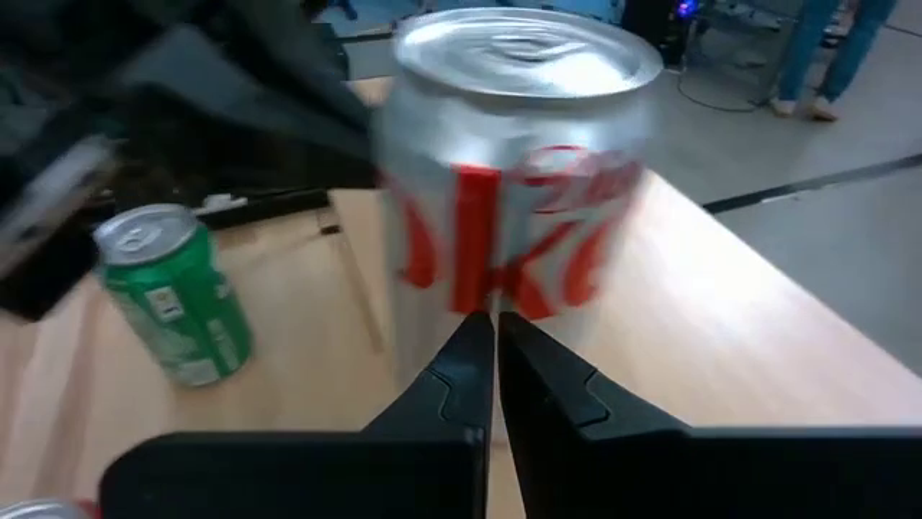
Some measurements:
Which would the camera see as farther away: the canned beverage at pixel (513, 129) or the green can?
(A) the green can (B) the canned beverage

A

Report the longest visible dimension of the green can.
(A) 0.07 m (B) 0.13 m

B

